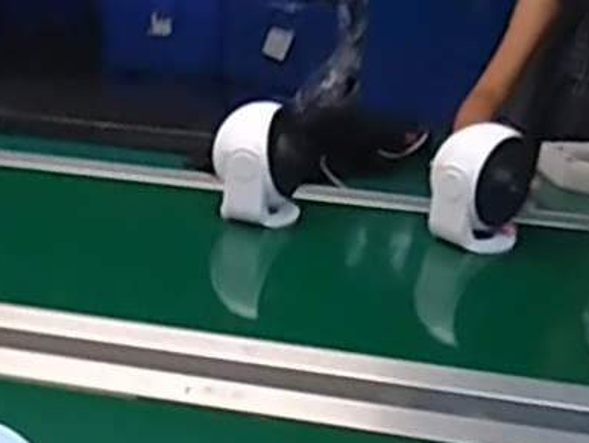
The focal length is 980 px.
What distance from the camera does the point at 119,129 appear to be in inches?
56.15

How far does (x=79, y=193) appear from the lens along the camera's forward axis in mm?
1470

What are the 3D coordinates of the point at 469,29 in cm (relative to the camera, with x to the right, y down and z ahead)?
(41.7, -45.6, 245.3)

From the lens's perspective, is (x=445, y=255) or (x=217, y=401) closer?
(x=217, y=401)

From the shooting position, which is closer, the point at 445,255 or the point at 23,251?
the point at 445,255

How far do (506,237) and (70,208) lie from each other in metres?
0.66

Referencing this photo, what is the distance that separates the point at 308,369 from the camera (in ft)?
2.81

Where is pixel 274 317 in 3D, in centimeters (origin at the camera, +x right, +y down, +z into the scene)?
(-3.2, 14.9, 151.4)

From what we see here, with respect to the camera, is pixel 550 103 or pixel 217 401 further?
pixel 550 103

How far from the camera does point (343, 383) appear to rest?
2.757 ft

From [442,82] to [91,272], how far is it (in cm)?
124.8

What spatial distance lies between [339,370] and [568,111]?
88.3cm

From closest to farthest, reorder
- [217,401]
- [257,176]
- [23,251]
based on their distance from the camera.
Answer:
[217,401] → [257,176] → [23,251]

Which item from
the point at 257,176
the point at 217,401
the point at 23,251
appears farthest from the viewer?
the point at 23,251

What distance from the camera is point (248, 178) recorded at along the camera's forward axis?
112.8 cm

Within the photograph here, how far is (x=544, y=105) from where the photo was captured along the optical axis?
1597mm

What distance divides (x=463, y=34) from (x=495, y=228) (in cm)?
140.0

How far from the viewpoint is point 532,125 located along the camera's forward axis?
5.266ft

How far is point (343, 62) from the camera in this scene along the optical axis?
115.97 inches

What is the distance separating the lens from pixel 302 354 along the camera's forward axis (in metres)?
0.88

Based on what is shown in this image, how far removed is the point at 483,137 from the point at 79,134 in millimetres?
621

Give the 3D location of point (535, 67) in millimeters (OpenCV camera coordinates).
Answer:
(371, -236, 1588)

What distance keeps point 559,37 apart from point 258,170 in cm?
67.8
